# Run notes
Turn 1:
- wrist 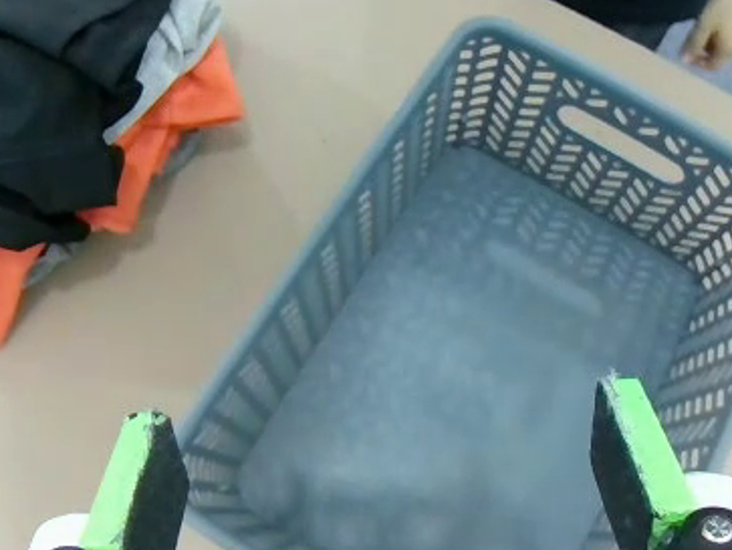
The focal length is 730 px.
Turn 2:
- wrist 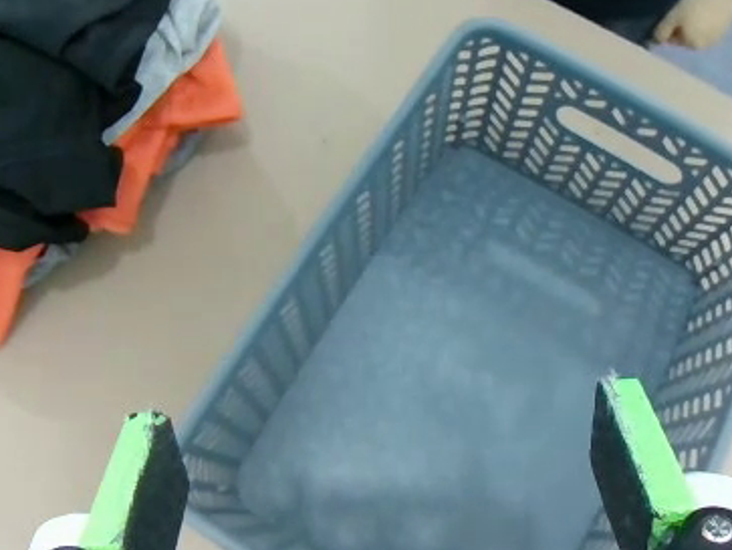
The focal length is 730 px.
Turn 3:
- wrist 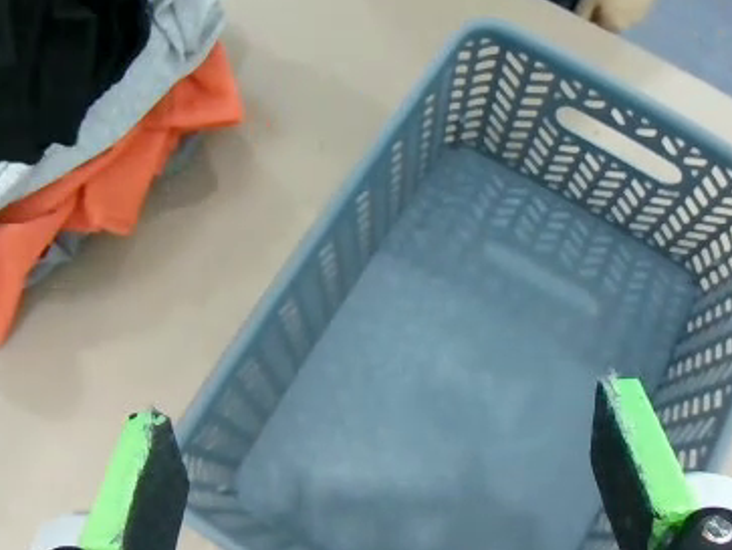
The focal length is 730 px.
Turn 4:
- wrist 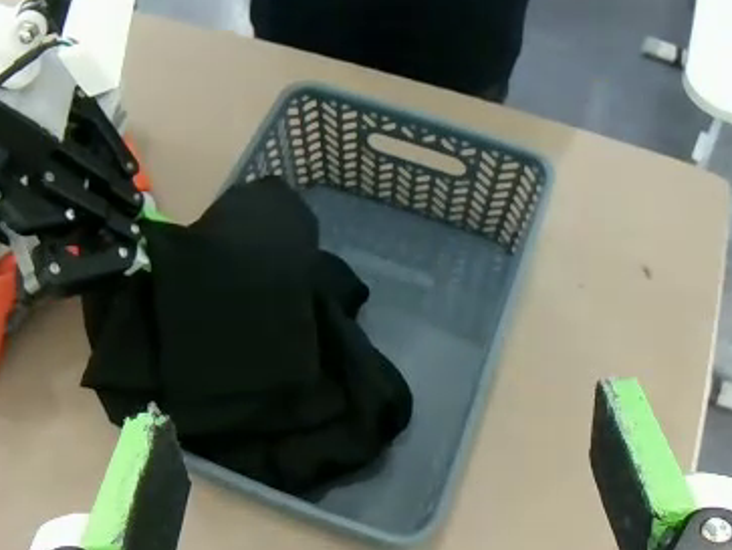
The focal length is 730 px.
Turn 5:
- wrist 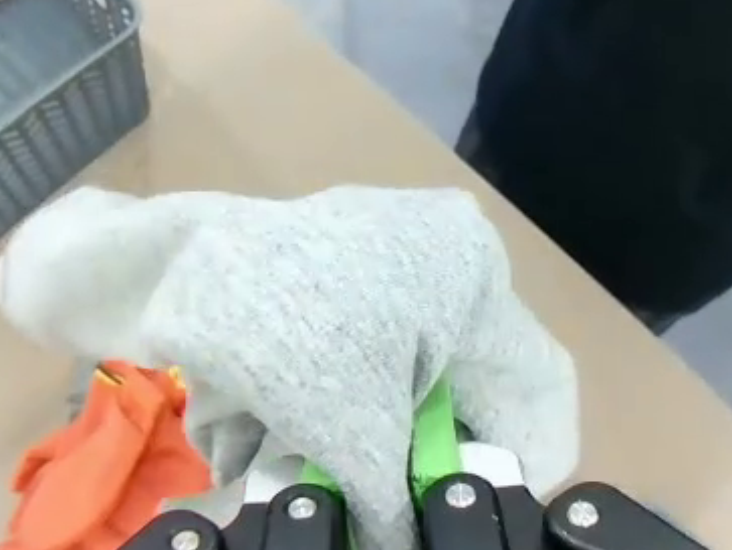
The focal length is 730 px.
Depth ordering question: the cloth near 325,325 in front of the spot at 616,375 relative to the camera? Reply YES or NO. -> YES
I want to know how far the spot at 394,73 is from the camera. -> Looks like 164.3 cm.
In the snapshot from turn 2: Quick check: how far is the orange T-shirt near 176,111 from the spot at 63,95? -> ~8.8 cm
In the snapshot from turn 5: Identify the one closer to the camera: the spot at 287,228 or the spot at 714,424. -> The spot at 287,228.
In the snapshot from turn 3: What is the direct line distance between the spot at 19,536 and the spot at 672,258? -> About 46.3 cm.
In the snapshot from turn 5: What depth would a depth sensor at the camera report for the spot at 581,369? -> I'd say 55.6 cm.
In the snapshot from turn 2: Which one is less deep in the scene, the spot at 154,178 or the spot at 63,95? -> Pretty sure it's the spot at 63,95.
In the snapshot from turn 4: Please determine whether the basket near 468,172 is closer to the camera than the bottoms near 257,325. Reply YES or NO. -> NO
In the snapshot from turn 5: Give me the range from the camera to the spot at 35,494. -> It's roughly 44.2 cm from the lens.
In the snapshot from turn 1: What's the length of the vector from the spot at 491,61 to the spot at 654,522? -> Straight line: 34.9 cm.
